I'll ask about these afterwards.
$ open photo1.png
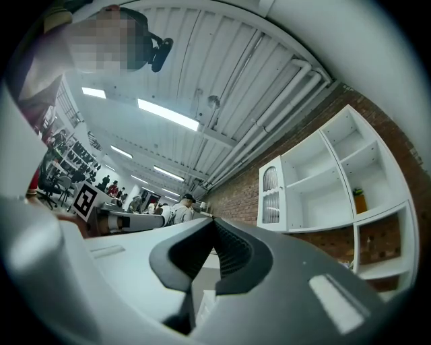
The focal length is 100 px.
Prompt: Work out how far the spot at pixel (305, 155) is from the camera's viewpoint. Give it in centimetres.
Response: 74 cm, roughly.

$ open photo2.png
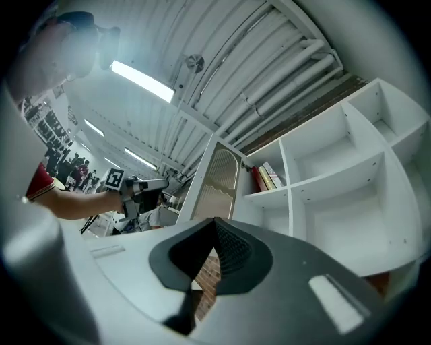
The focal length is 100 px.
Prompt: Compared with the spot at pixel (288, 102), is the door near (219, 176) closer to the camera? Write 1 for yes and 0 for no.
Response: 1

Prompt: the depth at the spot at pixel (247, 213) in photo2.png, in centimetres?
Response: 56 cm, roughly.

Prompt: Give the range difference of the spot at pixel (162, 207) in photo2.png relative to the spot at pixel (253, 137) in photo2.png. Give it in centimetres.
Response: by 71 cm

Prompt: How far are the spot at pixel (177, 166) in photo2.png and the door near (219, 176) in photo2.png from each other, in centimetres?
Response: roughly 292 cm

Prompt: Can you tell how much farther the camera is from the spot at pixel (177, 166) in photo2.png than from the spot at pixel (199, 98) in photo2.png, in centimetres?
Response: It's 179 cm farther away.

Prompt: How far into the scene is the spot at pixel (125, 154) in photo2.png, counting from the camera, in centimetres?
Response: It's about 364 cm away.

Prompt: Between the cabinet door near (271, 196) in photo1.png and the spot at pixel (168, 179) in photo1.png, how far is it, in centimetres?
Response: Looks like 473 cm.

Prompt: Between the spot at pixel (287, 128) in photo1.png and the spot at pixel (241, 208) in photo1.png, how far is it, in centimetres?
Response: roughly 146 cm

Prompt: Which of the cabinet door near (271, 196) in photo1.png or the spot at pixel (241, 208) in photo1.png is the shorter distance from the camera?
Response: The cabinet door near (271, 196) in photo1.png is closer to the camera.

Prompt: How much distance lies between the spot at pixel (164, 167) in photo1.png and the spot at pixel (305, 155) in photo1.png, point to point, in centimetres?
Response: Straight line: 429 cm.

